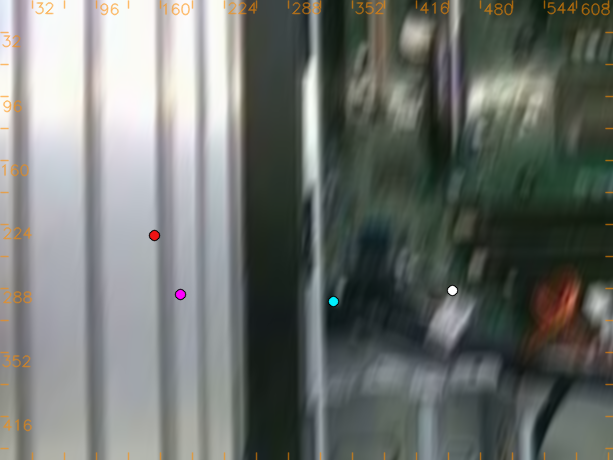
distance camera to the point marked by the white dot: 456mm
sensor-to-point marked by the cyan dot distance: 447mm
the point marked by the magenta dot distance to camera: 490mm
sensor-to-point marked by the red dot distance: 496mm
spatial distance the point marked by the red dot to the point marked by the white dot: 168mm
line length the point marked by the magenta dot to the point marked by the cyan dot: 94mm
